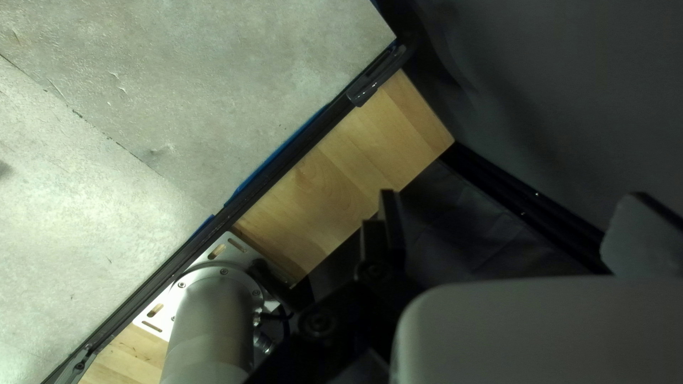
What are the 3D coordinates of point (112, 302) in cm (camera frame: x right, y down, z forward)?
(-29.7, 14.3, 49.5)

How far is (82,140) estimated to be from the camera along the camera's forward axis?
409mm

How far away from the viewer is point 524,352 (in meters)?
0.067

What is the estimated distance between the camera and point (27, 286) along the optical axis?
461mm

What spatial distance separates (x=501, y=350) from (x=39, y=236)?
0.531 metres

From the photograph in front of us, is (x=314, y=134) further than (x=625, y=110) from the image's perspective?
Yes

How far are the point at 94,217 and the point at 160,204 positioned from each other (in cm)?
7.6

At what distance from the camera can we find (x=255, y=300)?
19.98 inches

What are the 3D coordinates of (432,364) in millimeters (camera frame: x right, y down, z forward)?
(16, 30, 67)

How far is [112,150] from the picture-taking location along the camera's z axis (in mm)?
420

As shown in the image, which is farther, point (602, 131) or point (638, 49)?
point (602, 131)

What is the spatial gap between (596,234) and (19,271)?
2.382 feet

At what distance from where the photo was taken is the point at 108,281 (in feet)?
1.578

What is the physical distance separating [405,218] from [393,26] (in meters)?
0.451

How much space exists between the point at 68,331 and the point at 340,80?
1.568 feet

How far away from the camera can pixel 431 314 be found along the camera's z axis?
7.6 centimetres

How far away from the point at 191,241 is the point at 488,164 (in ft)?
1.758

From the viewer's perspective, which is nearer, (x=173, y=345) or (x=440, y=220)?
(x=173, y=345)

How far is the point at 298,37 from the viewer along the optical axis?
1.359 ft

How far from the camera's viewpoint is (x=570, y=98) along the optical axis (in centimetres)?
37.3

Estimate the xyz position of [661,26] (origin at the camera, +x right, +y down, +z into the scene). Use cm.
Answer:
(20.7, -10.8, 24.5)

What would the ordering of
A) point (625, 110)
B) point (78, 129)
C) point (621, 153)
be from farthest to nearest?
1. point (78, 129)
2. point (621, 153)
3. point (625, 110)

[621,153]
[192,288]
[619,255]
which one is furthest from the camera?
[192,288]
